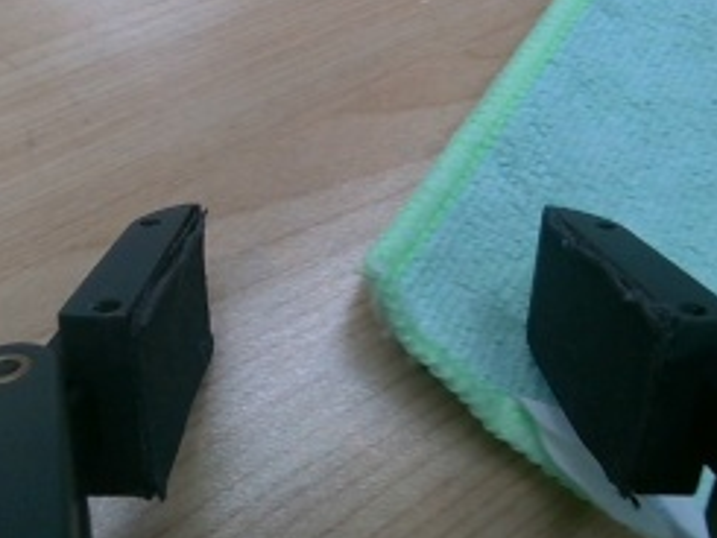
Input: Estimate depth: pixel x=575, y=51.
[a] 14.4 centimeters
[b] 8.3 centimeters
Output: [a] 14.4 centimeters
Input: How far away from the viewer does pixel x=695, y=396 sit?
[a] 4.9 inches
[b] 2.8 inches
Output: [b] 2.8 inches
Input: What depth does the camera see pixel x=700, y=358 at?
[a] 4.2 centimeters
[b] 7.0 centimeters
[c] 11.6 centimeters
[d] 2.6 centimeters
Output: [b] 7.0 centimeters
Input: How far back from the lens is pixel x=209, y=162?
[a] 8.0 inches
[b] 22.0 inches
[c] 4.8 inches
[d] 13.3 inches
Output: [c] 4.8 inches
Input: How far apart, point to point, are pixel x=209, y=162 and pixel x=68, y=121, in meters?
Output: 0.029 meters
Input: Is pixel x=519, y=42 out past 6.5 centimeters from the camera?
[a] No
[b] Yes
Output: [b] Yes
